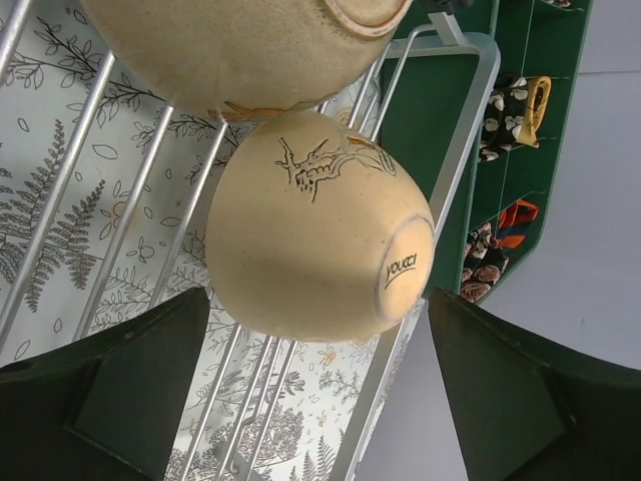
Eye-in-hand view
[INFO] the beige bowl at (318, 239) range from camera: 6 in.
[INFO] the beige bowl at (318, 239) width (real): 4 in.
